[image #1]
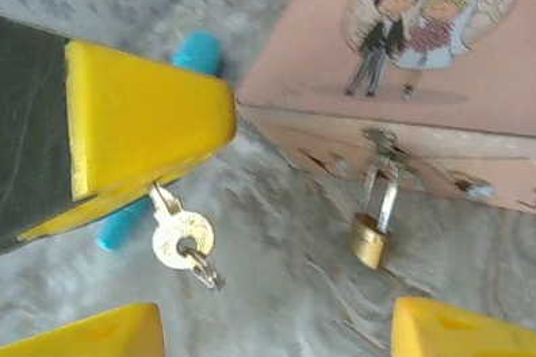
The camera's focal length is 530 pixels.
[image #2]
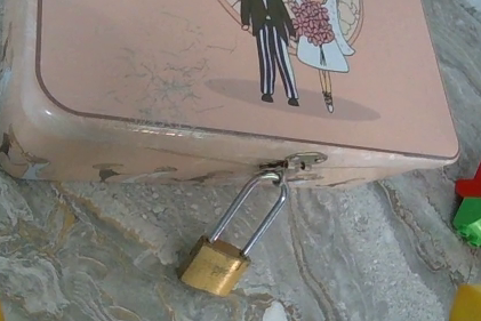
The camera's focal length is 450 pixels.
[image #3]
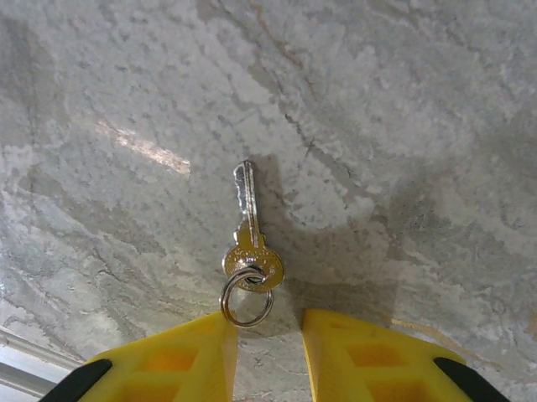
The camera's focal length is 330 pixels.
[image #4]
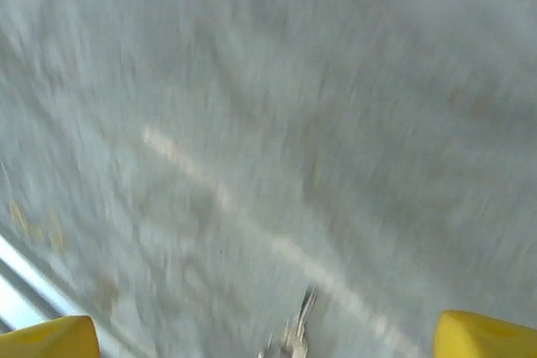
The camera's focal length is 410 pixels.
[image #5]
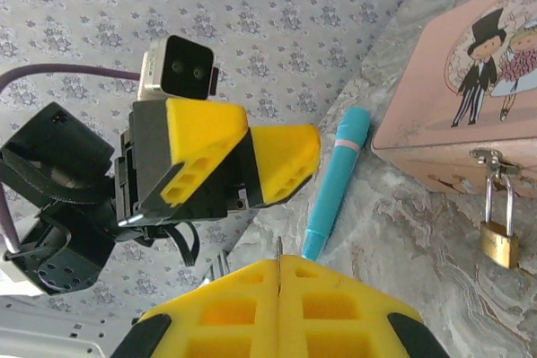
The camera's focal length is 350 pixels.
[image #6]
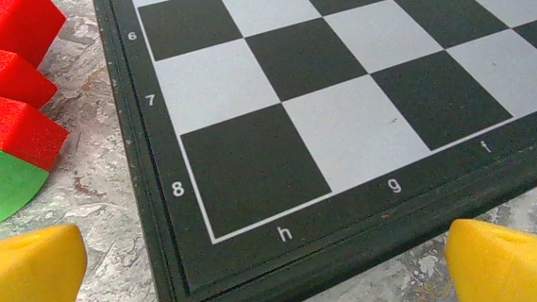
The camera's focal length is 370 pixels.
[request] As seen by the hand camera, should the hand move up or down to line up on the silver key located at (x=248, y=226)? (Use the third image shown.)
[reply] Up
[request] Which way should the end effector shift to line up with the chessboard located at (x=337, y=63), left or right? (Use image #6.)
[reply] Right
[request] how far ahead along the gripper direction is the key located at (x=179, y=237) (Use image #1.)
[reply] 3.9 cm
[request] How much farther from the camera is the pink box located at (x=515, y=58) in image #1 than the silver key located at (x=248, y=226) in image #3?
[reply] 20.1 cm
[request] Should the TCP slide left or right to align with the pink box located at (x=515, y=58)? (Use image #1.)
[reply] Right
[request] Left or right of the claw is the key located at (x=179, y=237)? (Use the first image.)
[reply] Left
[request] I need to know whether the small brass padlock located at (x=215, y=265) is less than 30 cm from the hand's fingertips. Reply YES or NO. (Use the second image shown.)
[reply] YES
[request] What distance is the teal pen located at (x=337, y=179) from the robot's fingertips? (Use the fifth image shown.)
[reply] 41.2 cm
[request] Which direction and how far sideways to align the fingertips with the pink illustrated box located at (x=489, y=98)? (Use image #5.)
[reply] 16.0 cm right
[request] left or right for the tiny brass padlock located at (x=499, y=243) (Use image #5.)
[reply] Right
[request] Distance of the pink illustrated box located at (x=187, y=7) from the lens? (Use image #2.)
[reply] 18.1 cm
